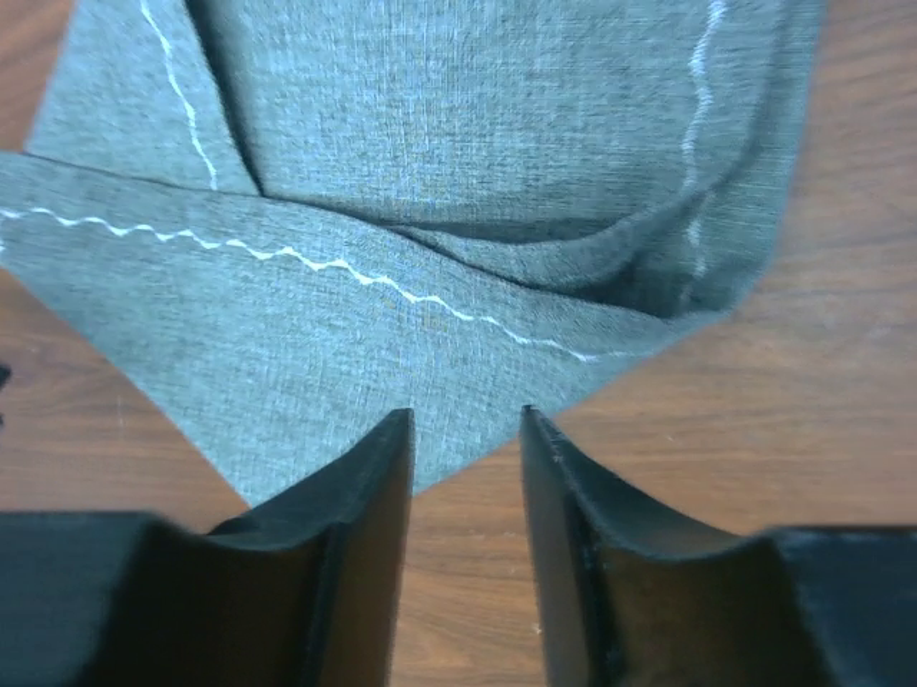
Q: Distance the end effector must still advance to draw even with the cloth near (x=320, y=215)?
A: 10.4cm
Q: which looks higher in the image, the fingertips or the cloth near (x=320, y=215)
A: The cloth near (x=320, y=215)
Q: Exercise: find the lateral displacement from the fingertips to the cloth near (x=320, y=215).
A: Left by 5.9cm
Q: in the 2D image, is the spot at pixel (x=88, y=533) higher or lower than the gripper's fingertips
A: Lower
